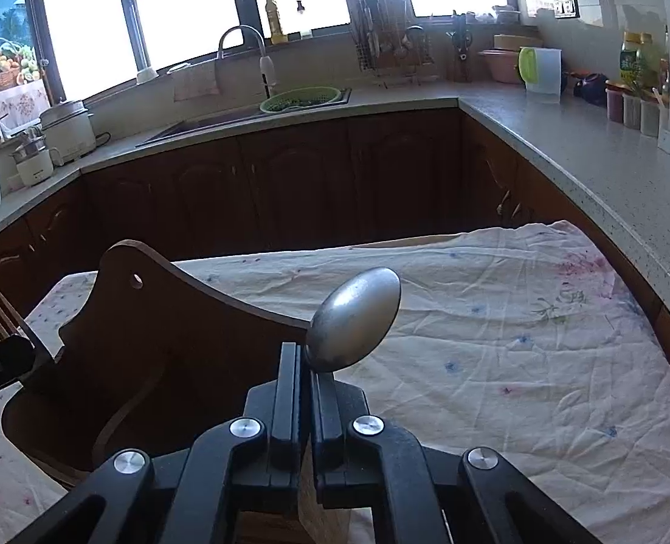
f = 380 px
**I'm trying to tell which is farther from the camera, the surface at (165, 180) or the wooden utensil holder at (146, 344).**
The surface at (165, 180)

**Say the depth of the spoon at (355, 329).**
10.1 centimetres

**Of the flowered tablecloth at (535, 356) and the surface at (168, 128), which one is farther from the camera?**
The surface at (168, 128)

